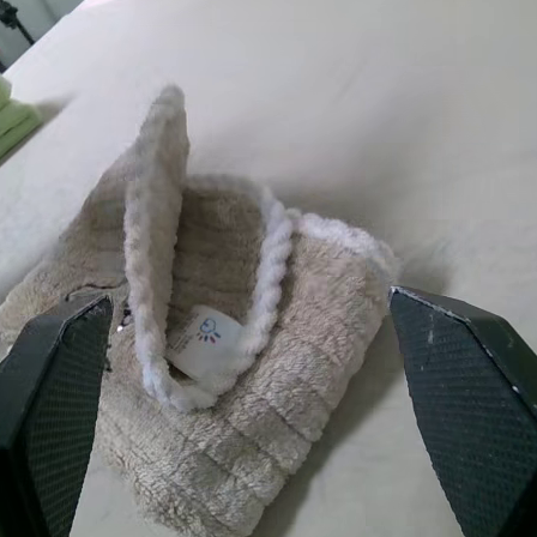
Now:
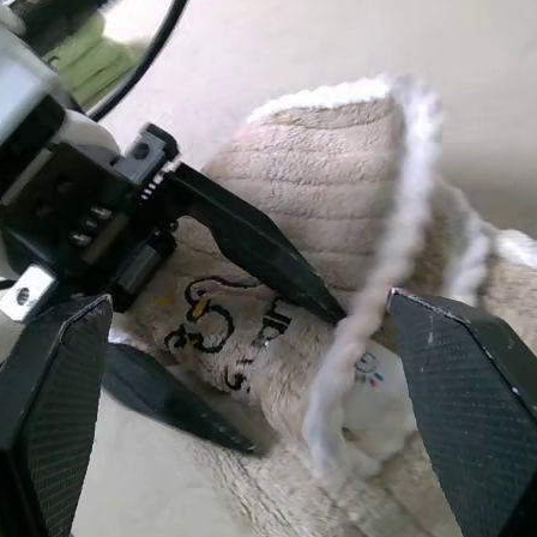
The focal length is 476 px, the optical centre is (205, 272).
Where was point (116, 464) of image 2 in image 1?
hidden
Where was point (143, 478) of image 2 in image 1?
hidden
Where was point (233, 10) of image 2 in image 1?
[127, 69]
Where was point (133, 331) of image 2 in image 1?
hidden
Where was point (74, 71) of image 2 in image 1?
out of view
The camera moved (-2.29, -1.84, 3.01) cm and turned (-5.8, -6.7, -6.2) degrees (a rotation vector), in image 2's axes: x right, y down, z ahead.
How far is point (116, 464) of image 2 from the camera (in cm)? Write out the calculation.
Same point in image 1: hidden, so can't triangulate
Depth by eye ≈ 18.6 cm
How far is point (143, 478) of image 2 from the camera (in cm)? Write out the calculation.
Same point in image 1: hidden, so can't triangulate
Depth by eye ≈ 17.6 cm
